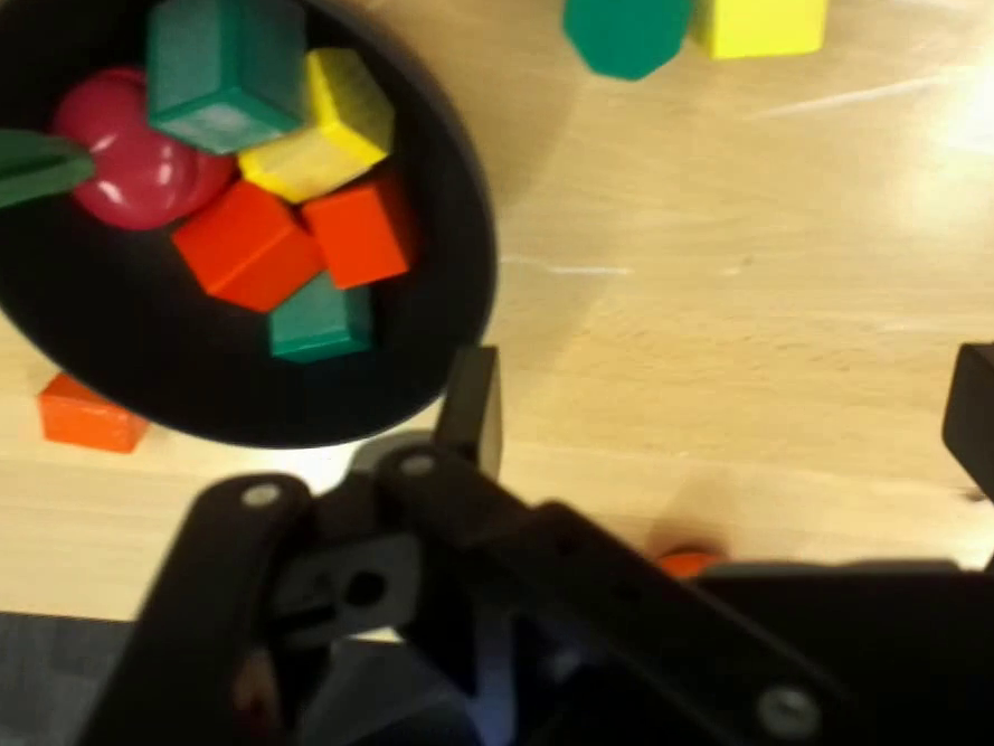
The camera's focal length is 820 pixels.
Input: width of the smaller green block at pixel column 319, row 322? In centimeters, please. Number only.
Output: 3.7
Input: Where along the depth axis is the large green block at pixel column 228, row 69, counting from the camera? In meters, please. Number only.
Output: 0.236
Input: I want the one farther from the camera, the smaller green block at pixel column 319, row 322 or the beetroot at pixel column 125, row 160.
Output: smaller green block
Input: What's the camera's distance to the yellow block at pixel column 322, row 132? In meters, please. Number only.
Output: 0.262
